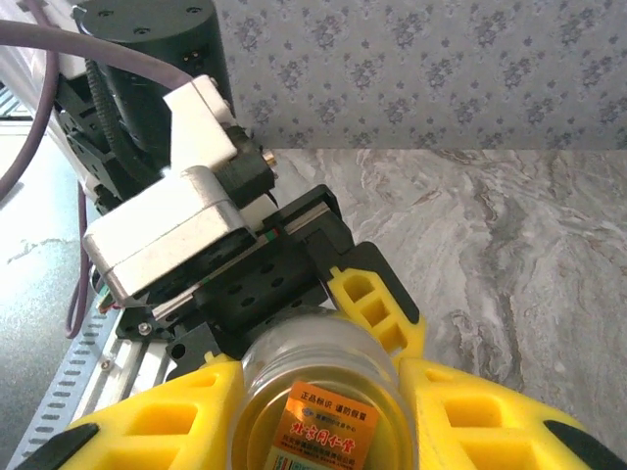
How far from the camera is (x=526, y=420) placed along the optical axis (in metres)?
0.063

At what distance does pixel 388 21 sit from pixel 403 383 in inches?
22.51

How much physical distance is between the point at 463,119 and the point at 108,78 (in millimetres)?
609

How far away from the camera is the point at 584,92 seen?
59.7cm

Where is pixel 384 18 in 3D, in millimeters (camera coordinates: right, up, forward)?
(98, 306, 534)

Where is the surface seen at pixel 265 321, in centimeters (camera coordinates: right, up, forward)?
(-2.5, -4.4, 19.4)

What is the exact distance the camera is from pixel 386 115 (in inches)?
25.56

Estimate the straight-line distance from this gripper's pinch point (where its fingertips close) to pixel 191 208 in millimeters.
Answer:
57

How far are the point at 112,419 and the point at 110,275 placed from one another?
46 mm

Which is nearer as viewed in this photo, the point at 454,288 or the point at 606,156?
the point at 454,288

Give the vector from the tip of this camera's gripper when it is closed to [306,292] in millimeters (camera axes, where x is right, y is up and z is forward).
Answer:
(-6, 6, 103)

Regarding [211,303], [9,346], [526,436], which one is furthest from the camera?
[9,346]

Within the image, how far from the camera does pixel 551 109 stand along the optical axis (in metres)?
0.621

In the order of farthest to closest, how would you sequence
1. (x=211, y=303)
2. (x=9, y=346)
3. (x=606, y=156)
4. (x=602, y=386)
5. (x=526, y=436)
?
(x=606, y=156), (x=9, y=346), (x=602, y=386), (x=211, y=303), (x=526, y=436)

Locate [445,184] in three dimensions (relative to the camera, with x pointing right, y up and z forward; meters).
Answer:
(0.191, 0.075, 0.560)

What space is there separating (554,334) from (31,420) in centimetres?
53.4

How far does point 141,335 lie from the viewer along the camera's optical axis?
416 millimetres

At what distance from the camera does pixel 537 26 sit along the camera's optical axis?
0.531 meters

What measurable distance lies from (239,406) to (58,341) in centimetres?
44.9

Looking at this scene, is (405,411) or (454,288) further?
(454,288)

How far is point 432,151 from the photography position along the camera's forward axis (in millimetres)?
614

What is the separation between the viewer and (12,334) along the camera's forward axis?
433mm

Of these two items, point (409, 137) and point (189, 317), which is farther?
point (409, 137)

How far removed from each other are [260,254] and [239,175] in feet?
0.186

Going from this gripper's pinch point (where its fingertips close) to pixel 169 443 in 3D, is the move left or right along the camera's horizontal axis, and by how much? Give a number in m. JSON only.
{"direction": "left", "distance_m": 0.024}

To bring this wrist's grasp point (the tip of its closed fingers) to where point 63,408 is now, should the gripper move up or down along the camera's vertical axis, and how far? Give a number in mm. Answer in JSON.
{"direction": "down", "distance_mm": 137}

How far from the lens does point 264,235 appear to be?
0.170m
